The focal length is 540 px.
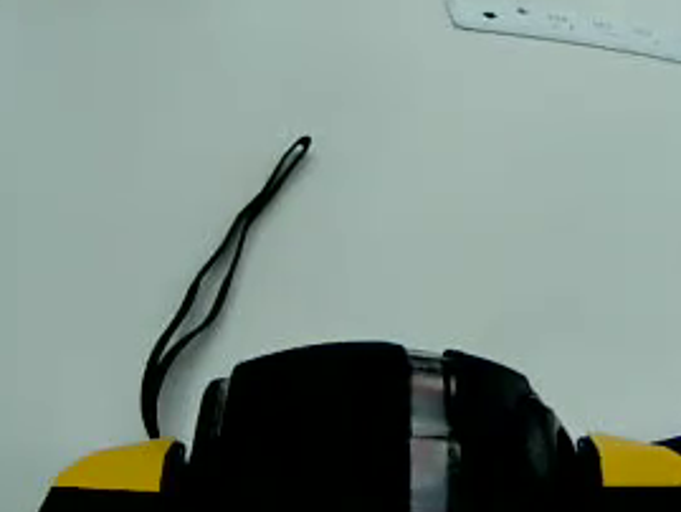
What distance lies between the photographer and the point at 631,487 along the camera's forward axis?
0.080 meters

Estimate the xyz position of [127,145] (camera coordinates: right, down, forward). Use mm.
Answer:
(-111, -54, 258)

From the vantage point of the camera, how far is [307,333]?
7.78 inches

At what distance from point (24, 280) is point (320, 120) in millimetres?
168

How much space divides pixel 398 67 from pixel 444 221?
127mm

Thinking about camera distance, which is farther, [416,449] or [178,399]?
[178,399]

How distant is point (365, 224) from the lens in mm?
232

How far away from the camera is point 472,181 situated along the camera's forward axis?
25.2cm

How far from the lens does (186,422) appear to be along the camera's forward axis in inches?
6.82

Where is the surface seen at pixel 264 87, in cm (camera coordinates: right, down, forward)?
(-4.5, -9.5, 29.3)

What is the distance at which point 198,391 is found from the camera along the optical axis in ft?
0.593

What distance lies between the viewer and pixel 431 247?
225 mm

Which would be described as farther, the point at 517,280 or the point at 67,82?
the point at 67,82

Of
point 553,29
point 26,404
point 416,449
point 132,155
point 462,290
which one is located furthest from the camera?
point 553,29

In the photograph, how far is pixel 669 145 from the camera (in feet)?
0.923

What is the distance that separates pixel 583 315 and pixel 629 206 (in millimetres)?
81

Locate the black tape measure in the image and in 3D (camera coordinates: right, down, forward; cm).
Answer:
[350,424], at (0.1, 2.9, 8.8)

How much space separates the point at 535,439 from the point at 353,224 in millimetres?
150
